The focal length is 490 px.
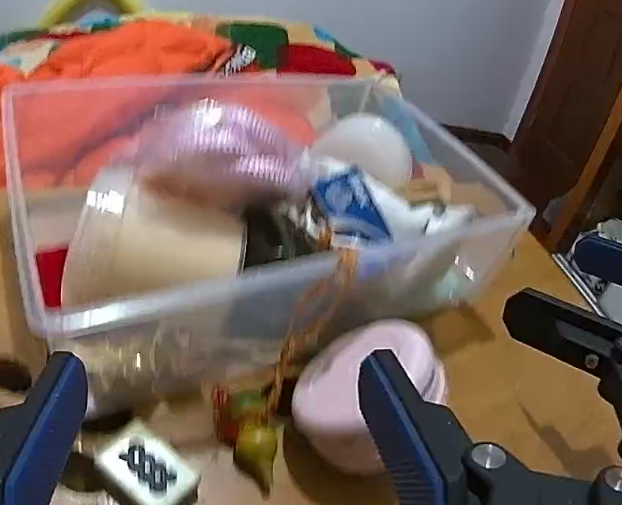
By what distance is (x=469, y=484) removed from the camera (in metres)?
0.08

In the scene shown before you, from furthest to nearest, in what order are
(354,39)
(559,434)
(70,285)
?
(354,39) → (559,434) → (70,285)

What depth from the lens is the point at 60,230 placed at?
0.804ft

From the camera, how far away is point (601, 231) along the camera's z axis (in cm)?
153.2

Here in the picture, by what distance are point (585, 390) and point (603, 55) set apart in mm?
2213

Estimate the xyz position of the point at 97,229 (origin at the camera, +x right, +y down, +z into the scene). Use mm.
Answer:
(-79, -8, 168)

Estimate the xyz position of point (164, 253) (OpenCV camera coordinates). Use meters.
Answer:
(-0.056, 0.001, 0.180)

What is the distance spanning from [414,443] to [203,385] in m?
0.14

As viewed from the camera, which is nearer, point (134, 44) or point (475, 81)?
point (134, 44)

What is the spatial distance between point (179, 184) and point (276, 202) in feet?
0.14

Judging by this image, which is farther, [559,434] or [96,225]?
[559,434]

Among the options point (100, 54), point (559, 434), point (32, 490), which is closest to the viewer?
point (32, 490)

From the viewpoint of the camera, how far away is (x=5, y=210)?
0.24 m

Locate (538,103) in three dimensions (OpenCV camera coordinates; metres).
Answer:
(1.237, -0.760, 2.303)

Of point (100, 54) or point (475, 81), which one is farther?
point (475, 81)

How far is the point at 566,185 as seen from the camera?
2158mm

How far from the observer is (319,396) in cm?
18.8

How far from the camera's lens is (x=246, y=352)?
19.9cm

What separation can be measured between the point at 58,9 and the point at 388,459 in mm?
1824

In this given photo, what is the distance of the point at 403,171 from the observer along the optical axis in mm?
295

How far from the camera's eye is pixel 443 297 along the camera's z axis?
285 mm

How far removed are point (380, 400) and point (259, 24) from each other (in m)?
1.04

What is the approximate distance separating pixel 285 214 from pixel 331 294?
5.4 cm
